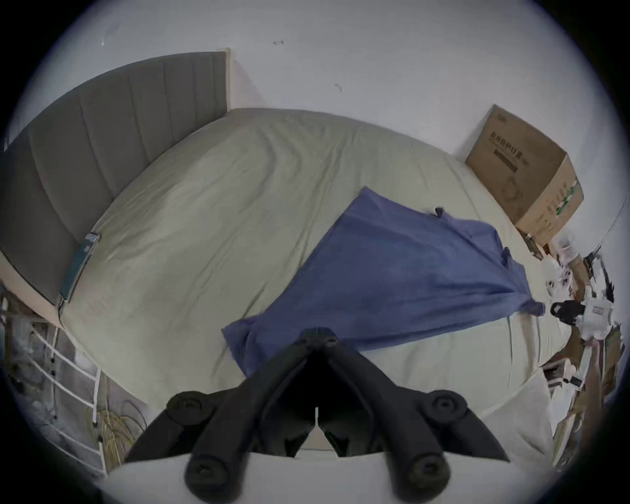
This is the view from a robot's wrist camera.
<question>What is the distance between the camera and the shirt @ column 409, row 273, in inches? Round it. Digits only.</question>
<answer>11</answer>
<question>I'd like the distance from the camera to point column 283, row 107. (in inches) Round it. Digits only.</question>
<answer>32</answer>
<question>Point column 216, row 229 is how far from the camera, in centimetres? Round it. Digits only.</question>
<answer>28</answer>
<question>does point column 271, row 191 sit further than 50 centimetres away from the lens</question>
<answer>nope</answer>
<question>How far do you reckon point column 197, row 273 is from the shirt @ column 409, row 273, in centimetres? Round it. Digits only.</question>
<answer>32</answer>
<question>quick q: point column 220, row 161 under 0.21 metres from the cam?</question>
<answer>nope</answer>
